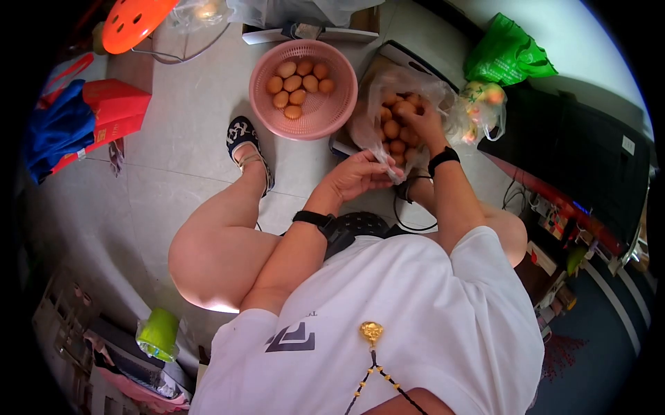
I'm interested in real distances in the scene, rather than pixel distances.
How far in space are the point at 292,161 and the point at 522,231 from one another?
63.8 cm

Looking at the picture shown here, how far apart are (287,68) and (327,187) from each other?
0.361 meters

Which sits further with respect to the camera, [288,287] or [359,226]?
[359,226]

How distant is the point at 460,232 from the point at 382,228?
14.91 inches

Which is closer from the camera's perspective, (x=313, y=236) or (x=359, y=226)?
(x=313, y=236)

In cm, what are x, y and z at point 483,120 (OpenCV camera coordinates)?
(47.2, -33.5, 52.0)

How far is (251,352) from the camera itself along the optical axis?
0.164 meters

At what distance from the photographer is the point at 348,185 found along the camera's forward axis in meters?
0.380

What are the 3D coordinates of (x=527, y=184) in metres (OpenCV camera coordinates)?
(0.999, -0.206, 0.789)

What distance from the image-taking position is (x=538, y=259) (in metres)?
0.788

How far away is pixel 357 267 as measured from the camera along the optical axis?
227 millimetres

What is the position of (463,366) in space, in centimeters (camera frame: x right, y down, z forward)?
(9.8, 11.4, 11.8)

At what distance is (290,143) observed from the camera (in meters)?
0.595

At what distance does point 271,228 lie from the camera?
0.675 meters

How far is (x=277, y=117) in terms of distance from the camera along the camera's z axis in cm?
49.4

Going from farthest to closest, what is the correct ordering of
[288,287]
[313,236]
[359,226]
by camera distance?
[359,226] > [313,236] > [288,287]

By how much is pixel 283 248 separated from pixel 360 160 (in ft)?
0.698

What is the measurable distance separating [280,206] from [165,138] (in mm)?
464

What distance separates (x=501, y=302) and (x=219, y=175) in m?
0.735

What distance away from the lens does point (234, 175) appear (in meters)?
0.607

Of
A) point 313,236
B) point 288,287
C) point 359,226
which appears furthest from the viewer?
point 359,226

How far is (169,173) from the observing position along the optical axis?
1.733ft

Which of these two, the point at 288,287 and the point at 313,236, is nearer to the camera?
the point at 288,287
